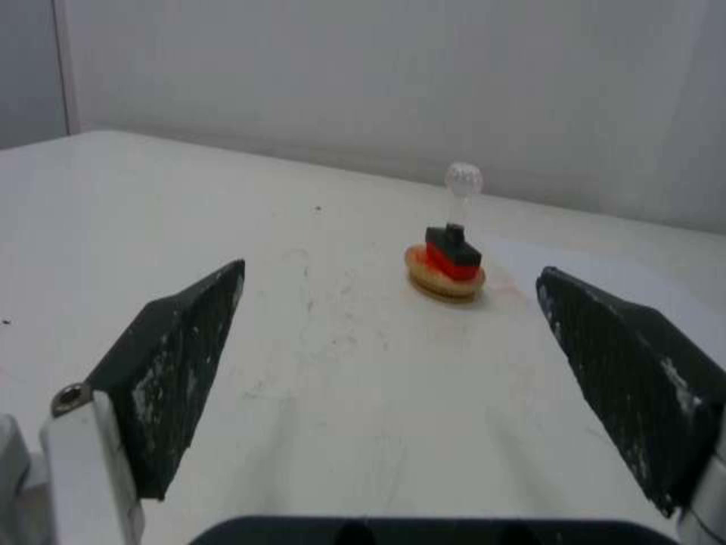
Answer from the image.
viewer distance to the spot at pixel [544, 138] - 584 millimetres
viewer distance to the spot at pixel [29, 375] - 190 millimetres
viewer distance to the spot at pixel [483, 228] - 480 millimetres
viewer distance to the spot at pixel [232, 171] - 519 millimetres
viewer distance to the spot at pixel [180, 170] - 492 millimetres
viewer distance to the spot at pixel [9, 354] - 202 millimetres
